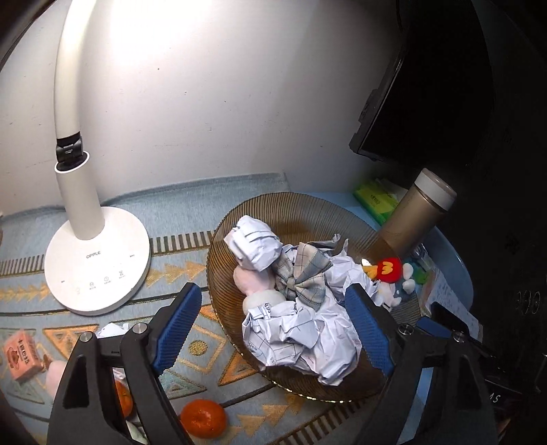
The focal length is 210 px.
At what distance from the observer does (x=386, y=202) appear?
0.461m

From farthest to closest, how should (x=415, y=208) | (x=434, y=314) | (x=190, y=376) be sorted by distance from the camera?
(x=434, y=314), (x=415, y=208), (x=190, y=376)

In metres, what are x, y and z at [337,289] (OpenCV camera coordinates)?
(0.069, 0.063, 0.203)

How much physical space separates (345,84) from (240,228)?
0.307 m

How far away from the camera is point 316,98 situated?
0.291m

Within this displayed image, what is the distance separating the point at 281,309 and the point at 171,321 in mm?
104

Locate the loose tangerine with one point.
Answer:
(203,418)

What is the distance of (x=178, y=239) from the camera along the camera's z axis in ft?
0.858

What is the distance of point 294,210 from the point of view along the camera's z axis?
30.0cm

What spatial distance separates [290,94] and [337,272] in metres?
0.258

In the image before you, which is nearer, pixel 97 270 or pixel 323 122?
pixel 97 270

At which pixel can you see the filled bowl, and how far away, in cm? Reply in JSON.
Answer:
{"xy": [274, 205], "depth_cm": 28.0}

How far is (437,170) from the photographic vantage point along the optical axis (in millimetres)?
366

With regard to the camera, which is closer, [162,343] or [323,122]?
[162,343]

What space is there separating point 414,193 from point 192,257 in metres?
0.313

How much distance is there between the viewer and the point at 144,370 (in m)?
0.047

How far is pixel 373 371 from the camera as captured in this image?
16.3 cm

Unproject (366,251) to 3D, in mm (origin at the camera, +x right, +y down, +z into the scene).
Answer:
(148, 35, 301)

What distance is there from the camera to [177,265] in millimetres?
236
